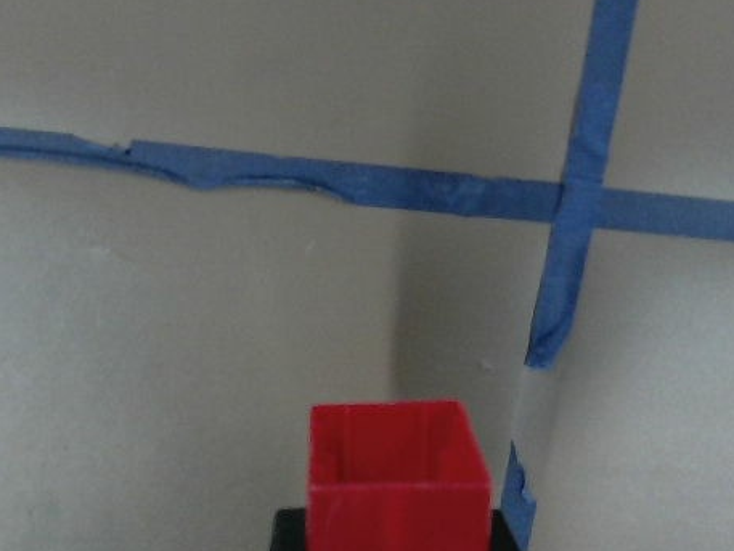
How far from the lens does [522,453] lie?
19.9cm

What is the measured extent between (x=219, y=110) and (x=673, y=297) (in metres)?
0.122

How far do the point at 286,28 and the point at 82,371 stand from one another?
96 millimetres

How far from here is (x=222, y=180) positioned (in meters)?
0.172

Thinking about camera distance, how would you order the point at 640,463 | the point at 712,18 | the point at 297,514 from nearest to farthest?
the point at 297,514 → the point at 712,18 → the point at 640,463

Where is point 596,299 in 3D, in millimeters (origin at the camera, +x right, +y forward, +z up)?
(58, 190, -6)

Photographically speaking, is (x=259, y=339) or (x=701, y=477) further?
(x=701, y=477)

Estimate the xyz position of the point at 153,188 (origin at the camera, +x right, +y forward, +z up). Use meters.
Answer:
(-0.049, 0.171, 0.020)

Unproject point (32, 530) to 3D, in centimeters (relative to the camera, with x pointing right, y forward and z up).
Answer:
(-8.8, 19.1, -6.7)

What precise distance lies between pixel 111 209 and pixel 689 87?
5.45 inches

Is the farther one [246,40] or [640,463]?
[640,463]

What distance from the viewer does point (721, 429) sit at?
0.668ft

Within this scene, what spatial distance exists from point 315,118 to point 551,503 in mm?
122

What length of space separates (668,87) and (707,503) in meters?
0.115

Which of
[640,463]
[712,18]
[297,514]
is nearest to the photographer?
[297,514]

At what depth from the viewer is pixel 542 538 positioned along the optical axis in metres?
0.207

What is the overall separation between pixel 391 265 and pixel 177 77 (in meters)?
0.066

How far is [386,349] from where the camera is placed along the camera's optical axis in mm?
187

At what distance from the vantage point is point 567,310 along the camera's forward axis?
0.190 m

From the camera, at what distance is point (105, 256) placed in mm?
173

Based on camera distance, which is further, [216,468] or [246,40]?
[216,468]

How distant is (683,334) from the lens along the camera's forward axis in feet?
0.639

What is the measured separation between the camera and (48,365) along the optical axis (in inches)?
7.06
